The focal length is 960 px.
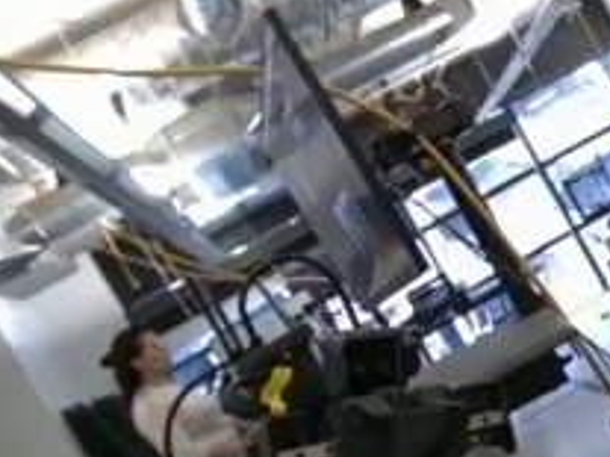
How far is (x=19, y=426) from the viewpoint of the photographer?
5.555 metres

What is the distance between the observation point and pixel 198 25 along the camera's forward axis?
4920 millimetres

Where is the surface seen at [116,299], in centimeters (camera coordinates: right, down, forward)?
(-103.2, 41.3, 569.0)

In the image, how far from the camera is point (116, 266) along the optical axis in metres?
5.711

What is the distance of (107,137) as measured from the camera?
5.093 meters

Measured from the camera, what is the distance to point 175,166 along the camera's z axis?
5.506 meters

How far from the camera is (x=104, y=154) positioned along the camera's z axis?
500.9 cm

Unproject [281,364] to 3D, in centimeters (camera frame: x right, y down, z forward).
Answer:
(-1.5, 10.0, 71.3)

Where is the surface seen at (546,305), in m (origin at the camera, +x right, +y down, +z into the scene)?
(0.388, 0.122, 1.496)

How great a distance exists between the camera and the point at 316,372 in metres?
0.702

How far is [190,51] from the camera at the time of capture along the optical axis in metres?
5.006

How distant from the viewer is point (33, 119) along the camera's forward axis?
442.8 cm
